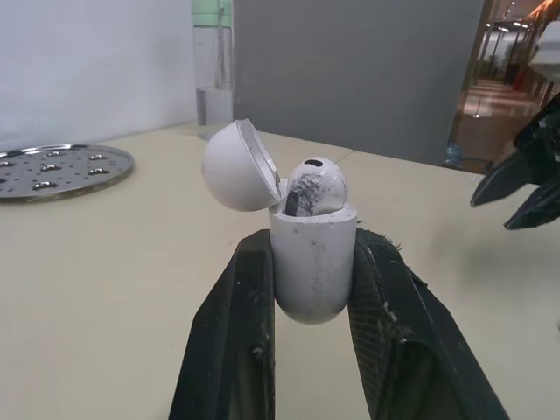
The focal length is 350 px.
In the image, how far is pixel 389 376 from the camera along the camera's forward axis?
0.062 metres

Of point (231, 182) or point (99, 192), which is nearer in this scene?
point (231, 182)

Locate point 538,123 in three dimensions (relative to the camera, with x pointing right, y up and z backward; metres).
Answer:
(0.192, 0.064, -0.252)

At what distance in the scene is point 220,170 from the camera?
0.257 feet

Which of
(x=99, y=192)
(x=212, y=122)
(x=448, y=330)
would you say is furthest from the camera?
(x=212, y=122)

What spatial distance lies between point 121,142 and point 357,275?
2.195 feet

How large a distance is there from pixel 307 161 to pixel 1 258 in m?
0.331

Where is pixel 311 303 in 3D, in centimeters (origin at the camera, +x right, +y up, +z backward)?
(0.7, -2.2, -7.9)

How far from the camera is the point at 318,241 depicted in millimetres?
74

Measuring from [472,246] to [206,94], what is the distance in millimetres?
522

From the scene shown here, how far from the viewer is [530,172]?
0.258 metres

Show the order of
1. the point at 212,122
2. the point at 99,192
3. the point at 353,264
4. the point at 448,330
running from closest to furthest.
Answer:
1. the point at 448,330
2. the point at 353,264
3. the point at 99,192
4. the point at 212,122

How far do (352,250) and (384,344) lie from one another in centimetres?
2.3

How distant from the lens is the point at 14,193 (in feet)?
1.271

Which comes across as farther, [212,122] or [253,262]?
[212,122]

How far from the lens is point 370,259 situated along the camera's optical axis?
0.243 ft

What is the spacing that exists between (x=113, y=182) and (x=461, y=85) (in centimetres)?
71.6

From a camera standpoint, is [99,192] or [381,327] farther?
[99,192]

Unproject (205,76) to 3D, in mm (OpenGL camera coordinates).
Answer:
(-141, 250, -641)

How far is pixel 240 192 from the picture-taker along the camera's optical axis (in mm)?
79

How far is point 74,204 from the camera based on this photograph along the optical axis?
395 mm

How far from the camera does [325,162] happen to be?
3.16 inches
